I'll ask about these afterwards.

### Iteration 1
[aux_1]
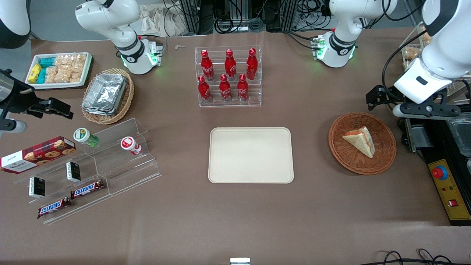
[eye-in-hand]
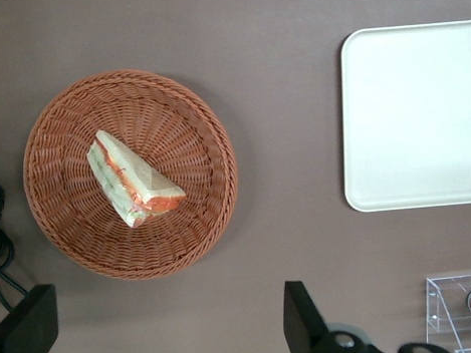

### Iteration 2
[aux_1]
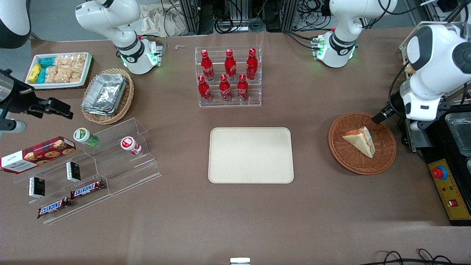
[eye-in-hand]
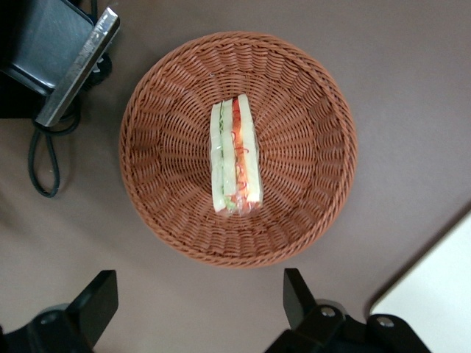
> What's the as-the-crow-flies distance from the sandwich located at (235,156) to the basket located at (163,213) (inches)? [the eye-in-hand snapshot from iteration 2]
5.9
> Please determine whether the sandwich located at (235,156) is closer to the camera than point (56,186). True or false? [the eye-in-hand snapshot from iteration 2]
True
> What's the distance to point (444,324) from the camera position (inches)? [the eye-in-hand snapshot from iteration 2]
17.3
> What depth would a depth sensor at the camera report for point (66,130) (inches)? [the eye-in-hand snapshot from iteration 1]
21.4
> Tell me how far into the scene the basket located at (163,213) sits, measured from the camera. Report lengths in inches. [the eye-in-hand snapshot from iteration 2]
15.5
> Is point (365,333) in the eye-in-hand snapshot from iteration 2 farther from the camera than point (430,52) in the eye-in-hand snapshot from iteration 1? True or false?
False
